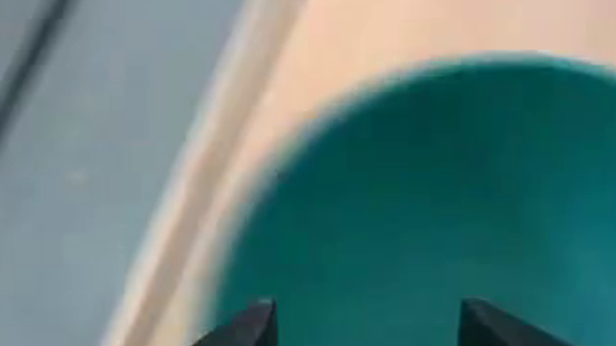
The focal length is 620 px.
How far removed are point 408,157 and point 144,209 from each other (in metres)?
1.20

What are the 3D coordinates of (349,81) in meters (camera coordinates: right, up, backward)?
(0.016, 0.036, -0.248)

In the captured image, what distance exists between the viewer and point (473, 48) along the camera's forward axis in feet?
0.78

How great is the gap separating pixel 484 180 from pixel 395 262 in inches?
1.43

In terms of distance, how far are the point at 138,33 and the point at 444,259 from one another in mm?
1400

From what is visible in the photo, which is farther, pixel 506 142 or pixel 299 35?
pixel 299 35

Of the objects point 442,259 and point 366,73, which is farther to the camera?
point 366,73

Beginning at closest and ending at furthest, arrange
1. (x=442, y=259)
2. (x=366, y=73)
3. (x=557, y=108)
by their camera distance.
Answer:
1. (x=557, y=108)
2. (x=442, y=259)
3. (x=366, y=73)

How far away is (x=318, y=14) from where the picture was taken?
26.2 cm

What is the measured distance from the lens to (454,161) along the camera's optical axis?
0.18 m

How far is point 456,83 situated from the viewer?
169mm

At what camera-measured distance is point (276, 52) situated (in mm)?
262

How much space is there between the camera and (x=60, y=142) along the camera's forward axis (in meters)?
1.43

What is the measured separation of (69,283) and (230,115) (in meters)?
1.18

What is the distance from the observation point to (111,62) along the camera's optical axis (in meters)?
1.47

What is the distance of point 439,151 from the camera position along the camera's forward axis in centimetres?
18.1

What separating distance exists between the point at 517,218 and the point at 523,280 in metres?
0.02

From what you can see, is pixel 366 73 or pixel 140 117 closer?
pixel 366 73

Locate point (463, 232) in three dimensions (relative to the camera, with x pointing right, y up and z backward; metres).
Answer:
(0.048, -0.018, -0.190)

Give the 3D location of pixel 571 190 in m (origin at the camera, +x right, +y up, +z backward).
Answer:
(0.075, -0.005, -0.176)

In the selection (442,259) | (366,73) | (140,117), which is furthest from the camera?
(140,117)

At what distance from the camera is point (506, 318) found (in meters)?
0.10

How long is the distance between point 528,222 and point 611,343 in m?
0.04
